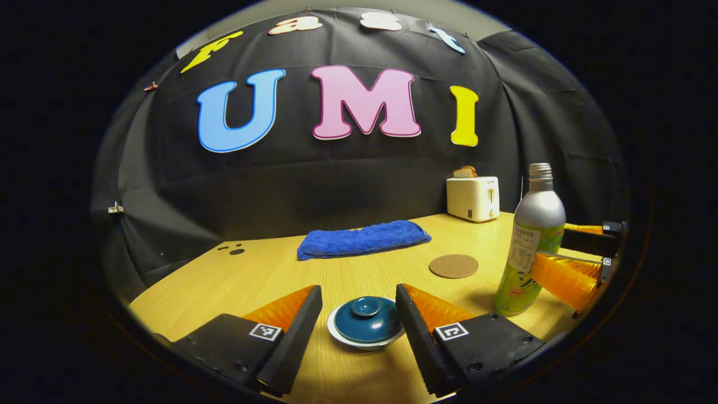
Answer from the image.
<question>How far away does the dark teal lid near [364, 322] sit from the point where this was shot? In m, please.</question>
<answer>0.115 meters.</answer>
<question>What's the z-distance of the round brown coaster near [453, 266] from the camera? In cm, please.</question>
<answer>28.3 centimeters.</answer>
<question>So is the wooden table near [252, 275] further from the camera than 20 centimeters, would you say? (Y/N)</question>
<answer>Y.</answer>
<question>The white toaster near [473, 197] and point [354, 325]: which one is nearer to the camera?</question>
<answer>Point [354, 325].</answer>
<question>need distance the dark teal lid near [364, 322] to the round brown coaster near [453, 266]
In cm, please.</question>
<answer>24.1 centimeters.</answer>
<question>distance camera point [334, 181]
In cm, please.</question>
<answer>56.0 centimeters.</answer>
